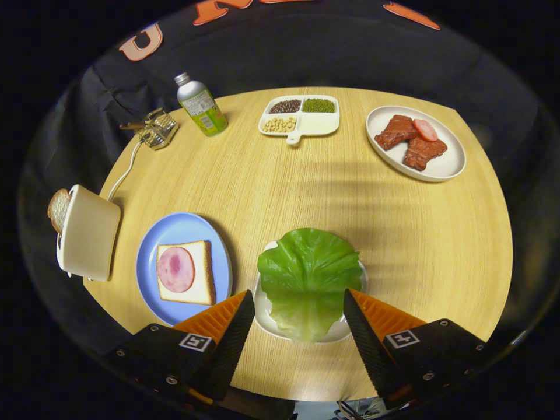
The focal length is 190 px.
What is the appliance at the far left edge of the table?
A white toaster
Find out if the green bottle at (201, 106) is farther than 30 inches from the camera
Nope
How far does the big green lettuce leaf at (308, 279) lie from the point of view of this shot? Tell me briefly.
It's 7.1 inches away.
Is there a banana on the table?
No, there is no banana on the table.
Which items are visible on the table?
Toaster, bottle, plates, divided tray of beans, lettuce, bread with a ham slice, browned meat, metal rack-like object
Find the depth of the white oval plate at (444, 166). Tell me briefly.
The depth is 9.3 inches.
